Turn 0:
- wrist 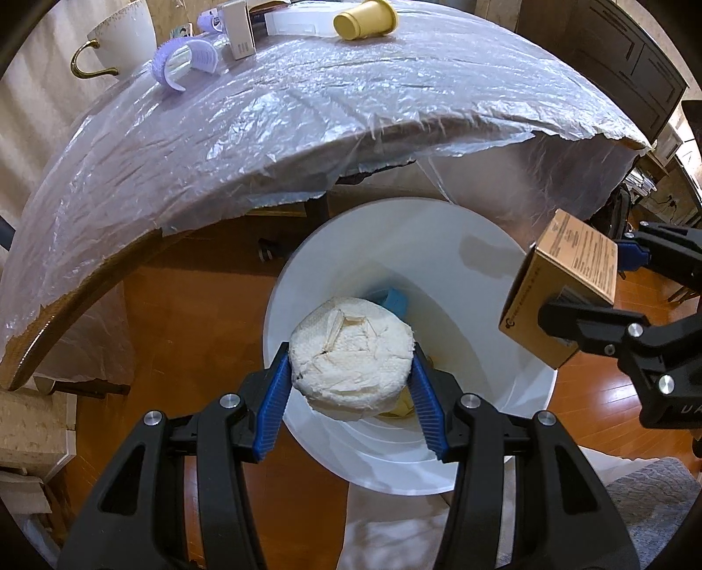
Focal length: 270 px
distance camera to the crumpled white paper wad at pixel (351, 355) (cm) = 11
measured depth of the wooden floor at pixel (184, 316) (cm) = 106
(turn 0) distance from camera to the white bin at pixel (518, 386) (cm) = 23
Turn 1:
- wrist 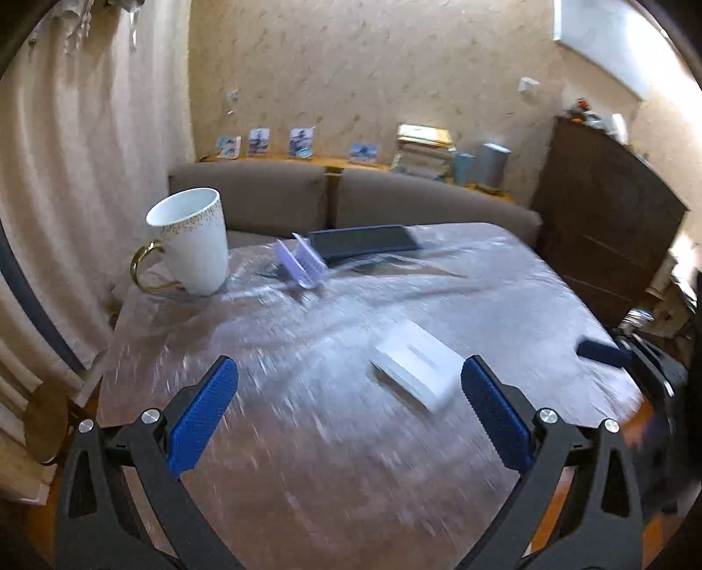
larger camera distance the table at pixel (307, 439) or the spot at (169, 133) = spot at (169, 133)
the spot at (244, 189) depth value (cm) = 118
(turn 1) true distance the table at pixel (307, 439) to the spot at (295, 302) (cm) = 16
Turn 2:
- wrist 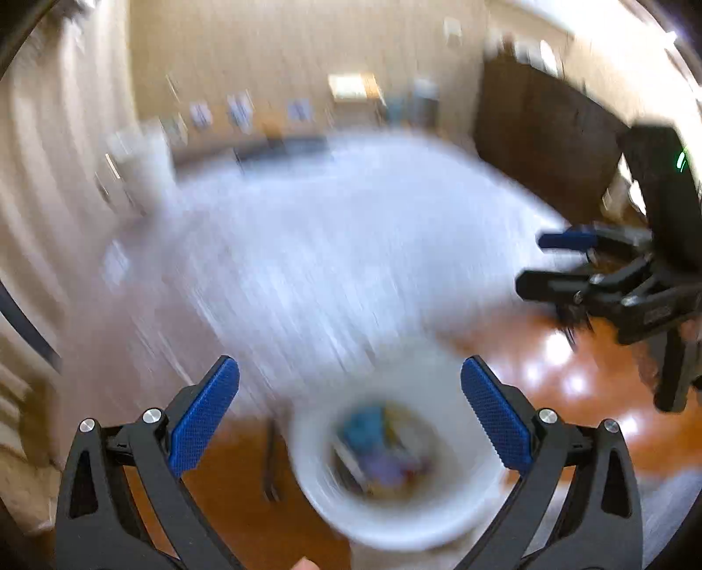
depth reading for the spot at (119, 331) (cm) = 19
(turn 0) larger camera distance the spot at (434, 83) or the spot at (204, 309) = spot at (204, 309)
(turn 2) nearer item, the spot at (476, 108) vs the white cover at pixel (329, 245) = white cover at pixel (329, 245)
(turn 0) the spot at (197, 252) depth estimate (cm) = 118
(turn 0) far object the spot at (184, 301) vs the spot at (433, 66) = spot at (184, 301)
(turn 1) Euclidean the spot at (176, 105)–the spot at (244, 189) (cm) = 76
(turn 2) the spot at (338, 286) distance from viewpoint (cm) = 23
